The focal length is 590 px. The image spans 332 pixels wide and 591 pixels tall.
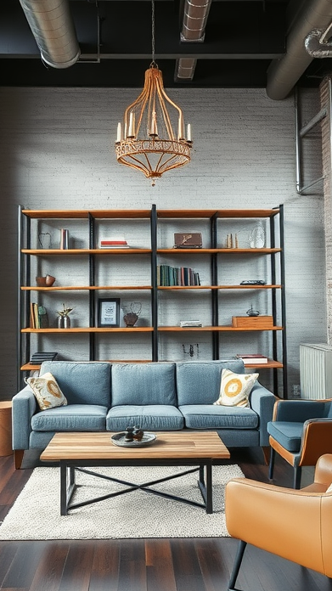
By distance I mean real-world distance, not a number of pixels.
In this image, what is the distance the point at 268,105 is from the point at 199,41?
6.69ft

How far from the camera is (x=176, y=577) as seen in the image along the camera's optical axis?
3.07 m

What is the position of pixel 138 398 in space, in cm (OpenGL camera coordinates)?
(-25, -96, -555)

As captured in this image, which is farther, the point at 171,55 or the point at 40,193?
the point at 40,193

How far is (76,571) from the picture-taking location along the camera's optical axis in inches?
123

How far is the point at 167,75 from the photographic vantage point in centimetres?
701

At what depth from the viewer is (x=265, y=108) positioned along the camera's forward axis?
23.4ft

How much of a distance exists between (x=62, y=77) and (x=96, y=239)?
196 centimetres

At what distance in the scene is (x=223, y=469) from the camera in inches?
193

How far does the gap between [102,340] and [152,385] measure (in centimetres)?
156

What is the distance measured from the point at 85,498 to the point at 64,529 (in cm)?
54

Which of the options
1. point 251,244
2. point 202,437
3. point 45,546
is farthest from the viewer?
point 251,244

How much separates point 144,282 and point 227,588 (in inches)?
174

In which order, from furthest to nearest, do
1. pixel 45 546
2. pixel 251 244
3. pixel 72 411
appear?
pixel 251 244
pixel 72 411
pixel 45 546

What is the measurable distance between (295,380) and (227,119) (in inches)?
127

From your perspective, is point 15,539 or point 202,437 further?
point 202,437

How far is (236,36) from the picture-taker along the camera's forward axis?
18.3 ft

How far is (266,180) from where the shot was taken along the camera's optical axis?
7.12 metres

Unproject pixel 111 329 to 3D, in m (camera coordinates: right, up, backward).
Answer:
(-0.59, -0.37, -6.43)

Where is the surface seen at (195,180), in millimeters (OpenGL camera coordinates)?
(354, 1378, -7066)

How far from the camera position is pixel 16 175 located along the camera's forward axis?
699 cm

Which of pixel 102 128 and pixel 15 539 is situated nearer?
pixel 15 539

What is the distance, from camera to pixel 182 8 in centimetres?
517
